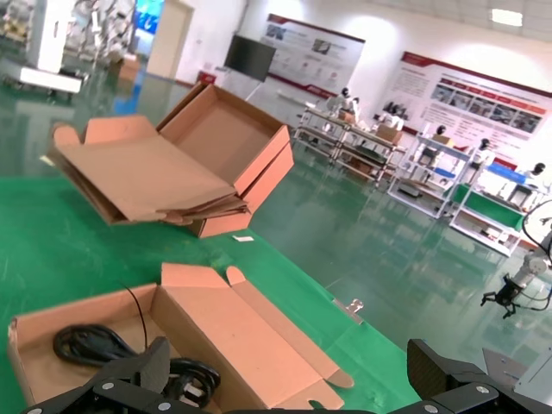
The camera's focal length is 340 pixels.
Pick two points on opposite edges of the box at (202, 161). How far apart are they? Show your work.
True span ≈ 41.5 cm
Edges: (85, 195), (288, 137)
Apparent span = √((288 - 85)² + (195 - 137)²) = 211 px
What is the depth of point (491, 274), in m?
3.763
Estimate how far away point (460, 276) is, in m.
3.369
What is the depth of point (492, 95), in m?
5.189
